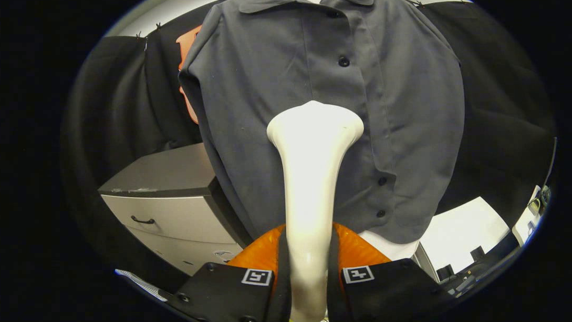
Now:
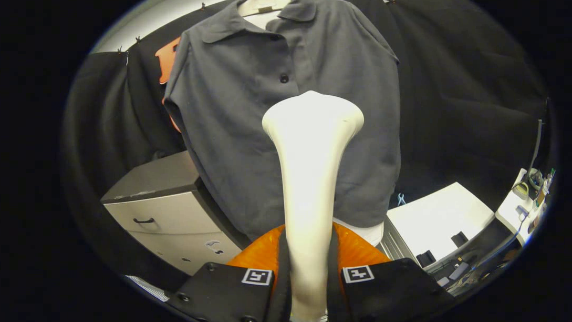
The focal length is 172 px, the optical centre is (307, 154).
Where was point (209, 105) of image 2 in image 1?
[241, 84]
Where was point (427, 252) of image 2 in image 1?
[448, 266]
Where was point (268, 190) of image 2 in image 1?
hidden
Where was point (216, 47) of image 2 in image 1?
[256, 19]
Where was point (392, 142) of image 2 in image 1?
[450, 152]
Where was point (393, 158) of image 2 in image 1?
[449, 169]
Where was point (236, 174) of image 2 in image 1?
[268, 179]
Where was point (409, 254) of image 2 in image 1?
[429, 269]
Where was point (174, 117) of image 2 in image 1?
[192, 101]
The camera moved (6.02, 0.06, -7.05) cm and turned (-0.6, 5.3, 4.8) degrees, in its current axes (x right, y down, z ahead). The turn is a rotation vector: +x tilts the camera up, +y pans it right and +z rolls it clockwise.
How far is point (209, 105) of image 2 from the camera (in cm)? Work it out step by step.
Same point in image 1: (241, 84)
Lens distortion: too large to triangulate
Estimated depth ≈ 25.9 cm
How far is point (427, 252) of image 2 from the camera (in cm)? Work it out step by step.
Same point in image 1: (448, 266)
Lens distortion: too large to triangulate
Estimated depth ≈ 44.8 cm
